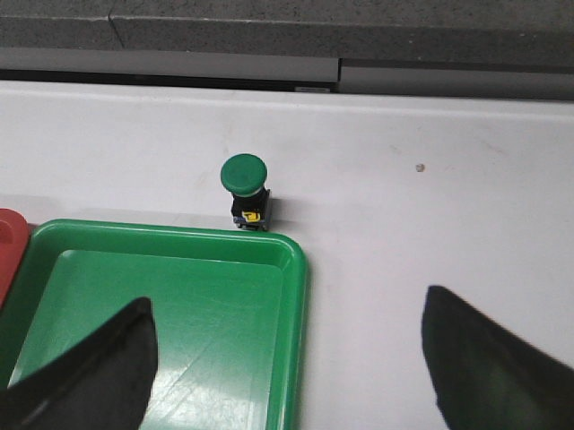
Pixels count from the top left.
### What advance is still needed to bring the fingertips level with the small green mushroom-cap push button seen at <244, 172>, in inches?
Roughly 9.6 in.

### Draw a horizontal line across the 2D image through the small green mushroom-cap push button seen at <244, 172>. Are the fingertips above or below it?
The fingertips appear below the small green mushroom-cap push button seen at <244, 172> in the 2D image.

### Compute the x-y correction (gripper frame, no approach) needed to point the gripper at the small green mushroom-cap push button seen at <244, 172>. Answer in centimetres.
Move 3.7 cm left and 2.9 cm down.

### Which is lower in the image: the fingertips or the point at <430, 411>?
The point at <430, 411> is lower in the image.

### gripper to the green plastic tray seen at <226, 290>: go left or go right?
I'm going with left.

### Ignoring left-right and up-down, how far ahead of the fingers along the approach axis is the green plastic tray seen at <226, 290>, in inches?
The green plastic tray seen at <226, 290>: 9.3 in.

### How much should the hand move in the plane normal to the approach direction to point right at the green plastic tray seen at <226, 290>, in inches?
It's 2.2 in left and 5.3 in down.

